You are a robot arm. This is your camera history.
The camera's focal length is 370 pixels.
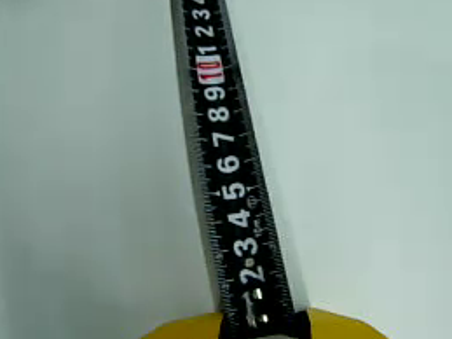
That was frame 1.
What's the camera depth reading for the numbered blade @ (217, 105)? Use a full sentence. The depth of the numbered blade @ (217, 105) is 13.6 centimeters.
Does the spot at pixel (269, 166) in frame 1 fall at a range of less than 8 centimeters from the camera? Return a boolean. False
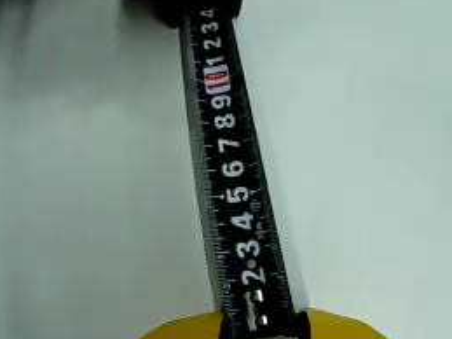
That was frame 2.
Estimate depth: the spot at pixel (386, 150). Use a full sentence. The depth at the spot at pixel (386, 150) is 14.6 centimeters.
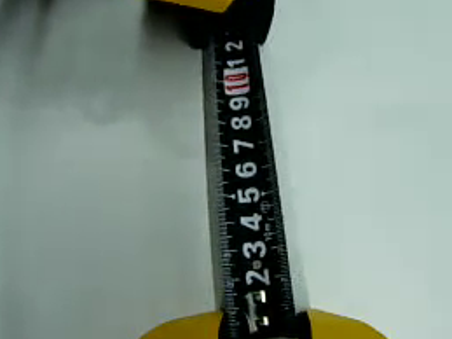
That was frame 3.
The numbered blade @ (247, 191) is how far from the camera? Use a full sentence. The image puts the numbered blade @ (247, 191) at a depth of 12.4 centimeters.
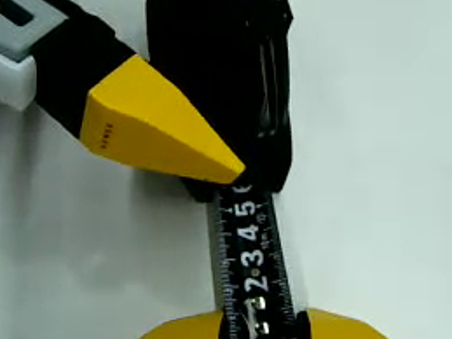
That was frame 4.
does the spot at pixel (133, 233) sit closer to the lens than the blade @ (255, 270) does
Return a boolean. False
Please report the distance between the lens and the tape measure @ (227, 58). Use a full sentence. The range from the camera to the tape measure @ (227, 58) is 12.0 centimeters.
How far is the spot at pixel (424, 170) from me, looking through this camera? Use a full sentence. The distance from the camera to the spot at pixel (424, 170) is 15.7 centimeters.
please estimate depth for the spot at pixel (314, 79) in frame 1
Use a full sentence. The distance between the lens and the spot at pixel (314, 79) in frame 1 is 14.9 centimeters.
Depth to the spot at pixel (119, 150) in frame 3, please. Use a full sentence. The depth of the spot at pixel (119, 150) in frame 3 is 16.5 centimeters.
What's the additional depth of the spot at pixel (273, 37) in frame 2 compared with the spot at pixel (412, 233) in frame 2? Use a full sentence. Relative to the spot at pixel (412, 233) in frame 2, the spot at pixel (273, 37) in frame 2 is further back by 3.9 centimeters.
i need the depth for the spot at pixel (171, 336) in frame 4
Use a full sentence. The spot at pixel (171, 336) in frame 4 sits 9.0 centimeters from the camera.
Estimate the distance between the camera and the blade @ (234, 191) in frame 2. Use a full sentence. Along the camera's viewing axis, the blade @ (234, 191) in frame 2 is 12.8 centimeters out.
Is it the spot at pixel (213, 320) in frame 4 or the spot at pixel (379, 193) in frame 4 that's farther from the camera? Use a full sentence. Measured from the camera, the farther of the spot at pixel (213, 320) in frame 4 and the spot at pixel (379, 193) in frame 4 is the spot at pixel (379, 193) in frame 4.
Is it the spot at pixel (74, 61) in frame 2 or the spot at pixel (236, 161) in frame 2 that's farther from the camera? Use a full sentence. Out of the spot at pixel (74, 61) in frame 2 and the spot at pixel (236, 161) in frame 2, the one further from the camera is the spot at pixel (74, 61) in frame 2.
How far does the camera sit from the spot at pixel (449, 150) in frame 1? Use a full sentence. The spot at pixel (449, 150) in frame 1 lies at roughly 13.6 centimeters from the camera.
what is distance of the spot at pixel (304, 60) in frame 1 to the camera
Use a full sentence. From the look of it, the spot at pixel (304, 60) in frame 1 is 15.2 centimeters from the camera.
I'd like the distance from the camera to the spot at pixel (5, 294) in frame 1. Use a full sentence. From the lens, the spot at pixel (5, 294) in frame 1 is about 14.6 centimeters away.
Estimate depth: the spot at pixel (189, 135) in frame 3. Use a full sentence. In camera coordinates, the spot at pixel (189, 135) in frame 3 has a depth of 16.4 centimeters.
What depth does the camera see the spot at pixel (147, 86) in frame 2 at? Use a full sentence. The estimated depth of the spot at pixel (147, 86) in frame 2 from the camera is 17.2 centimeters.
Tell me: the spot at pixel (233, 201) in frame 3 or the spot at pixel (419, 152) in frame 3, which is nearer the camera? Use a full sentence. Of the two, the spot at pixel (233, 201) in frame 3 and the spot at pixel (419, 152) in frame 3, the one nearest the camera is the spot at pixel (233, 201) in frame 3.
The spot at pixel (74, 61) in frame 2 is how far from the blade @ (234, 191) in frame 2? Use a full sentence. Going straight from the blade @ (234, 191) in frame 2 to the spot at pixel (74, 61) in frame 2 covers 12.0 centimeters.
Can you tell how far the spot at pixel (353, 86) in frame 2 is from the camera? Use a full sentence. The spot at pixel (353, 86) in frame 2 lies at roughly 15.8 centimeters from the camera.
